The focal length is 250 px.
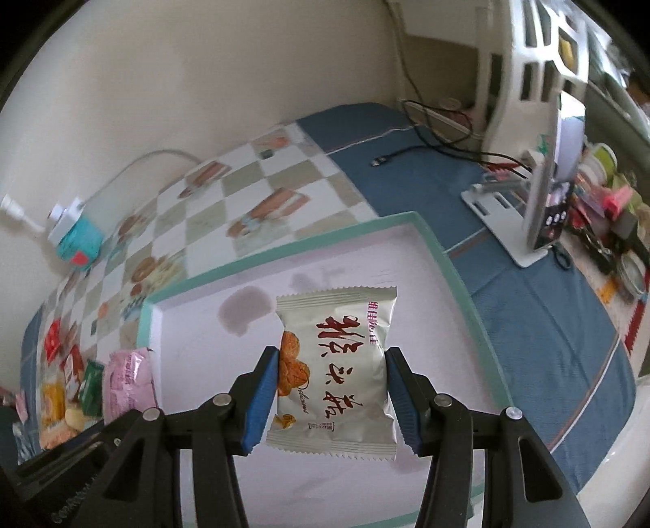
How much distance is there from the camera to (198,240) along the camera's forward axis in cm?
28.0

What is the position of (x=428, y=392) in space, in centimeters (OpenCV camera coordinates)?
(3.6, 3.8, 7.9)

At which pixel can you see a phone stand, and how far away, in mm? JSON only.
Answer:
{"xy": [512, 233], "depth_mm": 211}

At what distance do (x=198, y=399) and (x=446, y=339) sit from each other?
215mm

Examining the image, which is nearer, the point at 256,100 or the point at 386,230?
the point at 386,230

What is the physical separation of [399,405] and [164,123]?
1.648 feet

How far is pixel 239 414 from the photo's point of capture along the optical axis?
70mm

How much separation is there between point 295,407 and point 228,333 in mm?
134

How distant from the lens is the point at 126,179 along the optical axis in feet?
1.065

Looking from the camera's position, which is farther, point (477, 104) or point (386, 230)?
point (477, 104)

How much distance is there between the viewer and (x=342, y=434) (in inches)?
3.70

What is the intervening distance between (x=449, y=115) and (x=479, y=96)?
0.490ft

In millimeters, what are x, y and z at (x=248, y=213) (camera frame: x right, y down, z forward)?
(-98, -89, 285)

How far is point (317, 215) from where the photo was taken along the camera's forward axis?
10.38 inches

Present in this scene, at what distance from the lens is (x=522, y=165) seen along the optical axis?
228mm

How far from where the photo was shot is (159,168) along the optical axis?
0.351m

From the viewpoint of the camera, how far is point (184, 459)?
15.5 centimetres
